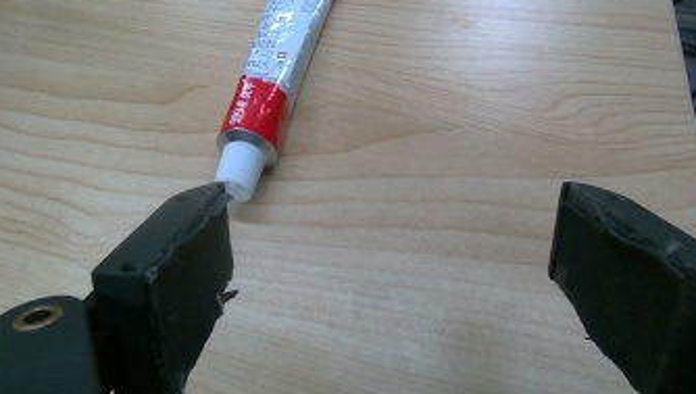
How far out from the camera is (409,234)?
0.151 m

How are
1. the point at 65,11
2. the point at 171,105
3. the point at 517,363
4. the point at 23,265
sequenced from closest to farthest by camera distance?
the point at 517,363 < the point at 23,265 < the point at 171,105 < the point at 65,11

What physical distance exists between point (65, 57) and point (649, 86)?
253 mm

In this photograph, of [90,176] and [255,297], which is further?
[90,176]

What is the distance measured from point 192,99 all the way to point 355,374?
0.127 m

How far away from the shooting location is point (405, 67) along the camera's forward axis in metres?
0.191

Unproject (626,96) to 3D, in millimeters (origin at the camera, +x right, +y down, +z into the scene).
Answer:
(111, -40, 177)

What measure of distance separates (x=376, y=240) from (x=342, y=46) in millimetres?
96

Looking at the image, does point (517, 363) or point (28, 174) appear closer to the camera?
point (517, 363)

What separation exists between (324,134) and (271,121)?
0.023 m

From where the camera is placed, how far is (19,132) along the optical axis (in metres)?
0.184

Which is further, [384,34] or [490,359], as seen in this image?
[384,34]

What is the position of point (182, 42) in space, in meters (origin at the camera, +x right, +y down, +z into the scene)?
(-0.076, -0.071, 0.207)

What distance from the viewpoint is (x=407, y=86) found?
18.6 centimetres

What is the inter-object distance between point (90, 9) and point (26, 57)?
39 millimetres

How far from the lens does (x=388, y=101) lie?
0.182 metres

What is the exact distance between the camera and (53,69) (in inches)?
7.96

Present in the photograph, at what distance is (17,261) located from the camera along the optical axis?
15.4 cm

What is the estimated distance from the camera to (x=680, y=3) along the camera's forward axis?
3.907 ft

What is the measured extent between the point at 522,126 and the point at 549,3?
7.9 cm

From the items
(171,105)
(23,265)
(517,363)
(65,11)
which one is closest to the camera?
(517,363)

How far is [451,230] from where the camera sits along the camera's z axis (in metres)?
0.151

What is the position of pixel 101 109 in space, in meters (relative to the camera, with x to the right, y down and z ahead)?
(-0.102, -0.036, 0.188)
